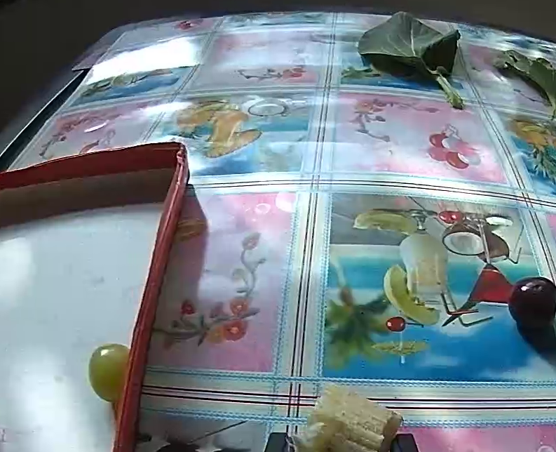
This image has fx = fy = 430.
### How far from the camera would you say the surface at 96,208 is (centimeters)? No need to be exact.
29 centimeters

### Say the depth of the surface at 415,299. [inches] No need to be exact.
8 inches

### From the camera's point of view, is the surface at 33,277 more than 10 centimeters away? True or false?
True

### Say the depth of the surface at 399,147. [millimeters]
313 millimeters

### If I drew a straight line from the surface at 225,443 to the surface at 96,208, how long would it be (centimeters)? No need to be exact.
19 centimeters

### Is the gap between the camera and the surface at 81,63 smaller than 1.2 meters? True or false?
True

